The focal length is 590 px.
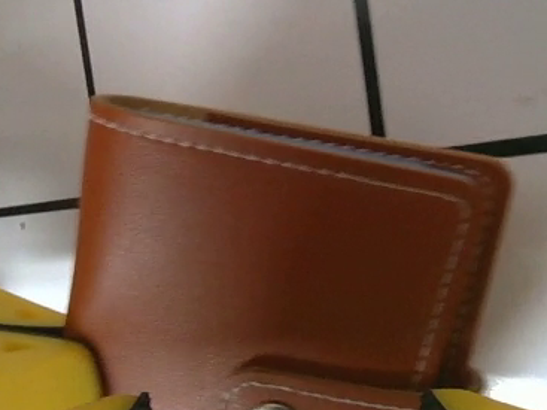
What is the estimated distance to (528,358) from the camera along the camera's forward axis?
12.9 centimetres

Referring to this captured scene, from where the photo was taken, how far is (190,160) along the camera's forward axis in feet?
0.324

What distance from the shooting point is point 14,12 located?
0.213 m

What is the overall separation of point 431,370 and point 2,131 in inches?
7.49

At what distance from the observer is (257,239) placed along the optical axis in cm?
10.1

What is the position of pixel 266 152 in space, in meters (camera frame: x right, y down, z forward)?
(-0.001, -0.009, 0.097)

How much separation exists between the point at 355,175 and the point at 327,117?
56mm

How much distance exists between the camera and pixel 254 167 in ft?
0.319

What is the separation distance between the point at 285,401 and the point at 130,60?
4.82 inches

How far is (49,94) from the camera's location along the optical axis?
20.8 centimetres

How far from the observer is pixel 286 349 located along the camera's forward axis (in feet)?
0.345

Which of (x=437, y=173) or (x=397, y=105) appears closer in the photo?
(x=437, y=173)

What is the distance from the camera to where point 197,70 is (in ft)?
0.558

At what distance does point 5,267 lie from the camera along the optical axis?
238 millimetres

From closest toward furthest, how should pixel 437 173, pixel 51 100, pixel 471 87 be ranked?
pixel 437 173 < pixel 471 87 < pixel 51 100

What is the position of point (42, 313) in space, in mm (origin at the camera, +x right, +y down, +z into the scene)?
(-52, 24, 131)

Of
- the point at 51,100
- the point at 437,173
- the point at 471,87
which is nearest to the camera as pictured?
the point at 437,173

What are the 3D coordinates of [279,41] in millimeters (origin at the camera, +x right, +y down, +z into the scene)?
(2, -43, 153)

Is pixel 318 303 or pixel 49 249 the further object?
pixel 49 249

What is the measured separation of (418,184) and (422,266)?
14mm

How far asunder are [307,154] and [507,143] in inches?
2.13

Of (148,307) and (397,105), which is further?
(397,105)
